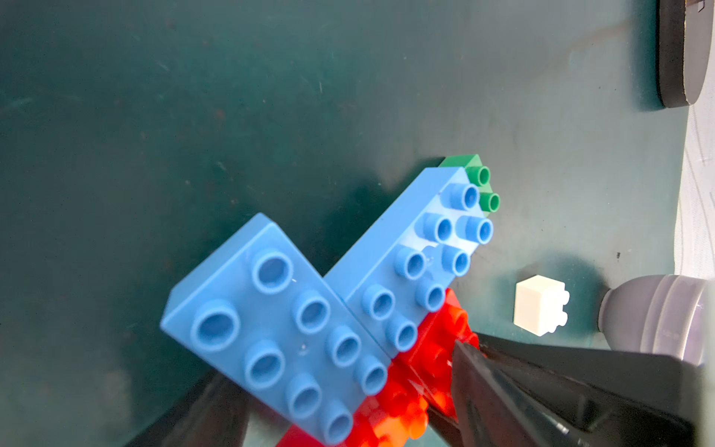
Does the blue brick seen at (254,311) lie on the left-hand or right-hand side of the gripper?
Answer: left
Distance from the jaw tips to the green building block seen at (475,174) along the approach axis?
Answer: about 5.2 cm
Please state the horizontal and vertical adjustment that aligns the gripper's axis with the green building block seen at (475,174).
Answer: right 5.7 cm / up 5.2 cm
